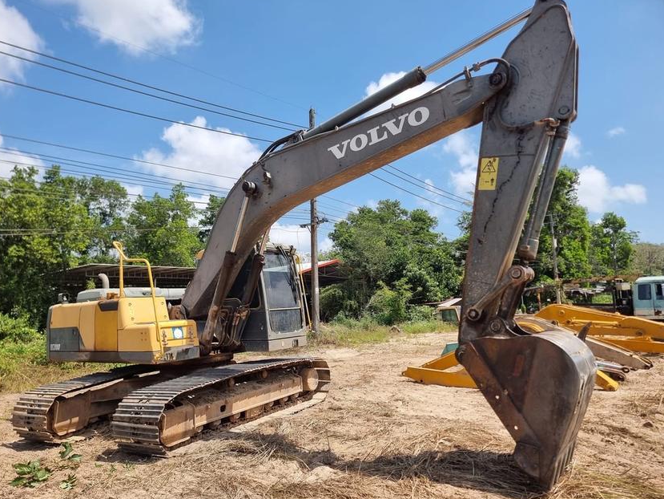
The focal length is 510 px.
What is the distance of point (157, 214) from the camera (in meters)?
33.2

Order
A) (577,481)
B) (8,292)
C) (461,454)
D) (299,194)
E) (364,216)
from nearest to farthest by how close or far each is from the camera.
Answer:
(577,481), (461,454), (299,194), (8,292), (364,216)

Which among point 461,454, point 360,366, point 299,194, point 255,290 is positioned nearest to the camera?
point 461,454

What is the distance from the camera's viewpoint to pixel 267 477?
454cm

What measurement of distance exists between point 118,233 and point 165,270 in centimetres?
1657

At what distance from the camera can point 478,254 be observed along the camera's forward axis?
4310 millimetres

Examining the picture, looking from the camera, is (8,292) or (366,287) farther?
(366,287)

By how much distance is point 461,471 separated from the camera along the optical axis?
4313mm

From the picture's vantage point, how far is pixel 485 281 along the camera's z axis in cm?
423

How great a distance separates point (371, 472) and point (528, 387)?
5.19 ft

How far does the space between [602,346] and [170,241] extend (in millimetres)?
26890

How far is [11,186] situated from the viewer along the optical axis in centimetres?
2109

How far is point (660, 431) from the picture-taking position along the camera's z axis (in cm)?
560

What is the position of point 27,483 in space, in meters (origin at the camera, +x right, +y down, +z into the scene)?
(-2.89, 2.22, 4.79)

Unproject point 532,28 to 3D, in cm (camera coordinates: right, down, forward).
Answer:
(173, -190, 437)

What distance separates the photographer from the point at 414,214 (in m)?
47.2

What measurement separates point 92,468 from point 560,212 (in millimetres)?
35883

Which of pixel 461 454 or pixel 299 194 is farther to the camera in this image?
pixel 299 194

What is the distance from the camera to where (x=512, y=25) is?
15.1 ft

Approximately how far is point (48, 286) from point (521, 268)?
22.2 metres

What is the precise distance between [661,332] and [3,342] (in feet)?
63.5

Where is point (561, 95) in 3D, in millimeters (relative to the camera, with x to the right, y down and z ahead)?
(1904, -1271, 4199)

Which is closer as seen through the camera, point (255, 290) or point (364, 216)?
point (255, 290)
